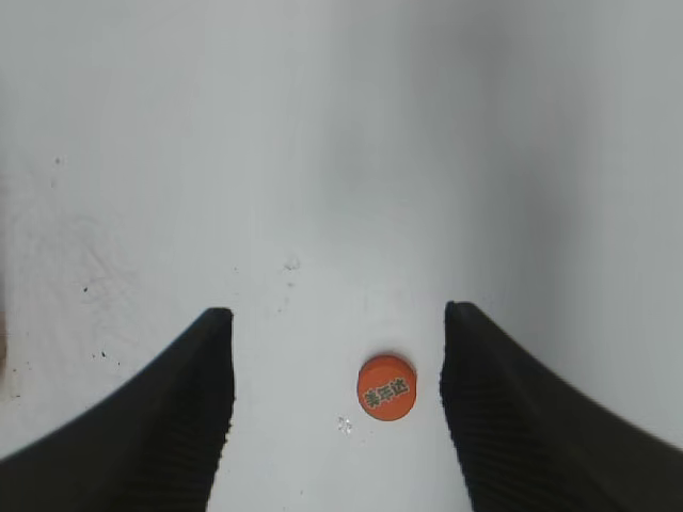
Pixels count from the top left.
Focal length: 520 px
Kindly provide the distance between the cap @ (385,389) and the spot at (154,28).

~211 millimetres

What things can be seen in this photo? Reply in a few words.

Orange cap, two black gripper fingers, white surface

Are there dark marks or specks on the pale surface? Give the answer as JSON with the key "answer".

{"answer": "yes"}

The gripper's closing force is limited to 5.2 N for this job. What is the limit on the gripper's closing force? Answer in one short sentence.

The closing force is limited to 5.2 N.

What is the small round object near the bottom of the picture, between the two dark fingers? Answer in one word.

Cap

